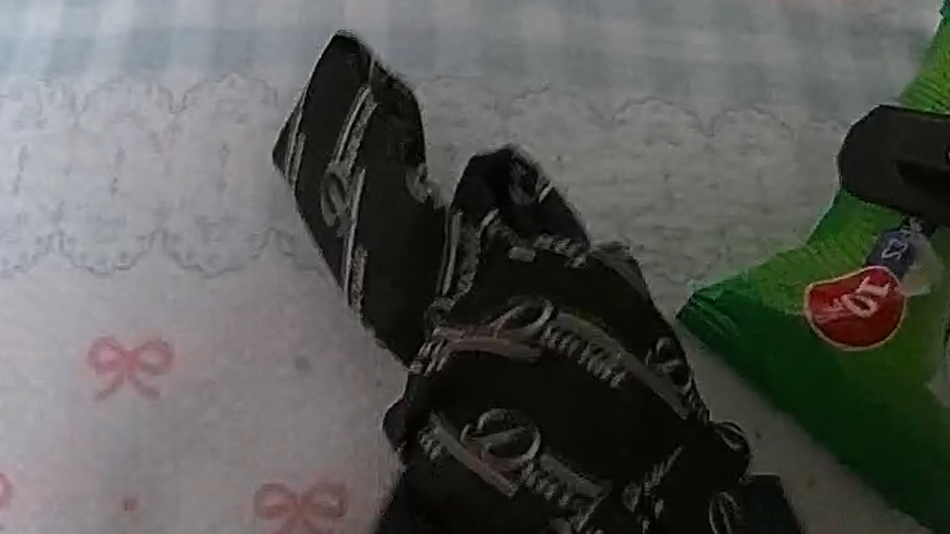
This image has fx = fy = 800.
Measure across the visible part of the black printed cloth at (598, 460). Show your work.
Real span ≈ 4.4 cm
Opposite edges: (421, 504), (733, 428)
Span in pixels = sqrt((733 - 421)^2 + (504 - 428)^2) = 321 px
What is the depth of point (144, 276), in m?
0.117
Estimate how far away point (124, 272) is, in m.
0.117
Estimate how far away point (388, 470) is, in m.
0.118
